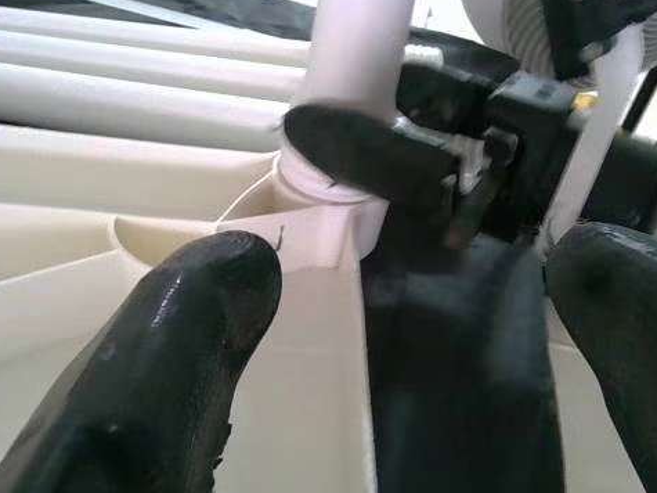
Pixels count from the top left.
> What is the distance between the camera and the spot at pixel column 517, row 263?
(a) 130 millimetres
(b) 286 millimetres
b
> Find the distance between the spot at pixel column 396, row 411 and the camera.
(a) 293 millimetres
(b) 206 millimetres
b
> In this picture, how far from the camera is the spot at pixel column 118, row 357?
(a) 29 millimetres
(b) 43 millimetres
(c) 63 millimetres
c
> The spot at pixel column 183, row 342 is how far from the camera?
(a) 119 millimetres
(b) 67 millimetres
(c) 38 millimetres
b
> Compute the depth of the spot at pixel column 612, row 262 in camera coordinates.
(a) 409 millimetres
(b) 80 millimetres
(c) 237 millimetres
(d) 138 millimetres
b
